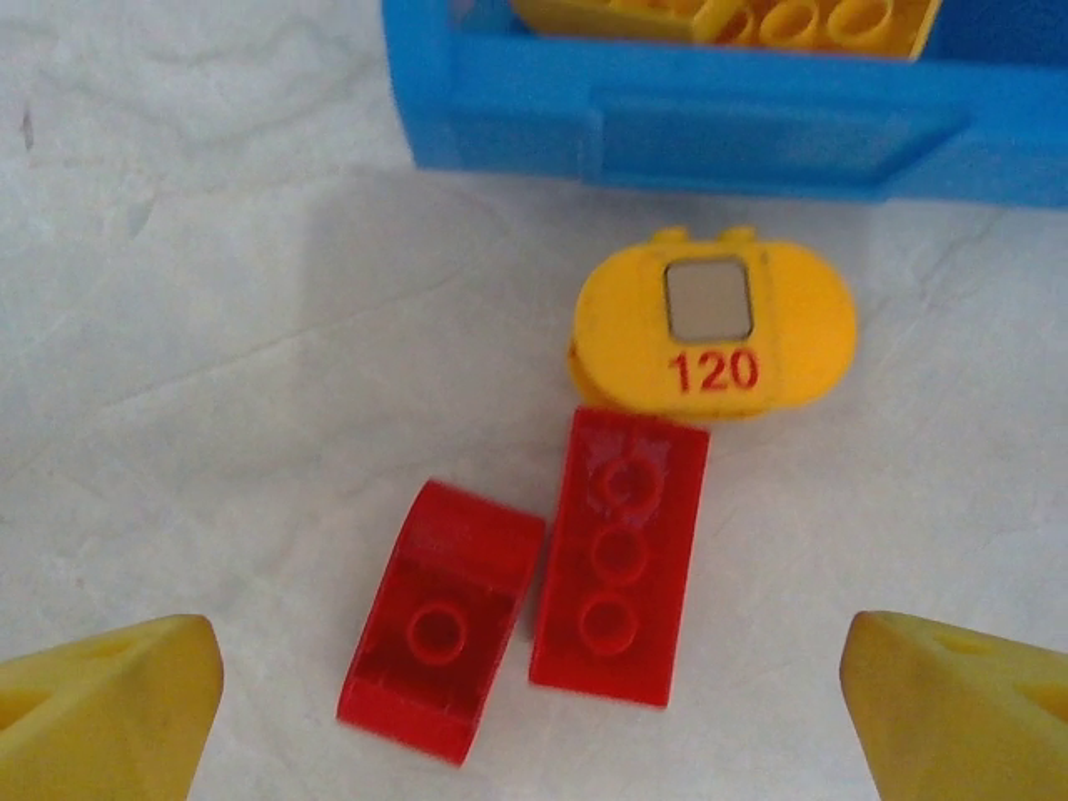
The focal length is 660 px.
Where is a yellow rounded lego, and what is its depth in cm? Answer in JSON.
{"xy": [731, 326], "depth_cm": 14.5}
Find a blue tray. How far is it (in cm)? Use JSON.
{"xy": [965, 124], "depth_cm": 12.5}
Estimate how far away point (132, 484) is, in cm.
17.3
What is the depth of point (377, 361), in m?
0.177
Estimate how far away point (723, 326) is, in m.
0.145
